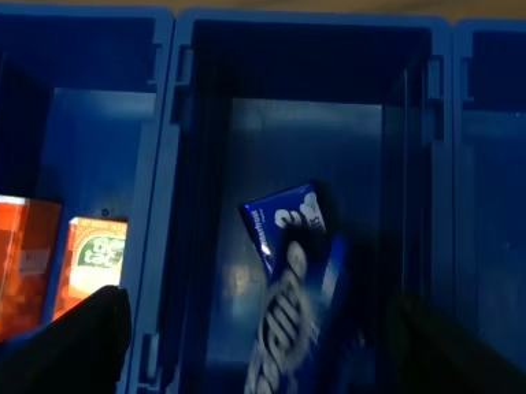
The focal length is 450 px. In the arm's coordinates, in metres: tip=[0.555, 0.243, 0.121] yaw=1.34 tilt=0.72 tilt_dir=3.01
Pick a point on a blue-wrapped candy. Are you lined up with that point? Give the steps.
Blue-wrapped candy: pixel (286, 264)
Going straight down, the gripper lands at: (283, 272)
Error right in the picture ≈ 0.001 m
Error up in the picture ≈ 0.002 m
Picture right, in the arm's axes = (cos(yaw), sin(yaw)) = (cos(1.34), sin(1.34)) = (0.229, 0.973)
Picture up, in the arm's axes = (-sin(yaw), cos(yaw)) = (-0.973, 0.229)
Move = error right × picture right + error up × picture up = 0.001 × (0.229, 0.973) + 0.002 × (-0.973, 0.229) = (-0.002, 0.001) m
New position = tip + move = (0.555, 0.243) + (-0.002, 0.001) = (0.553, 0.244) m
Length of the move = √((-0.002)² + 0.001²) = 0.002 m
Lined up (within 0.02 m)? 0.002 < 0.02, so yes
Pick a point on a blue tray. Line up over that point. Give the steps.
Blue tray: pixel (47, 14)
Going straight down, the gripper lands at: (283, 272)
Error right in the picture ≈ -0.093 m
Error up in the picture ≈ 0.096 m
Picture right, in the arm's axes = (cos(yaw), sin(yaw)) = (cos(1.34), sin(1.34)) = (0.229, 0.973)
Picture up, in the arm's axes = (-sin(yaw), cos(yaw)) = (-0.973, 0.229)
Move = error right × picture right + error up × picture up = -0.093 × (0.229, 0.973) + 0.096 × (-0.973, 0.229) = (-0.115, -0.069) m
New position = tip + move = (0.555, 0.243) + (-0.115, -0.069) = (0.440, 0.174) m
Length of the move = √((-0.115)² + (-0.069)²) = 0.134 m
Lined up before the move (within 0.02 m)? 0.134 ≥ 0.02, so no
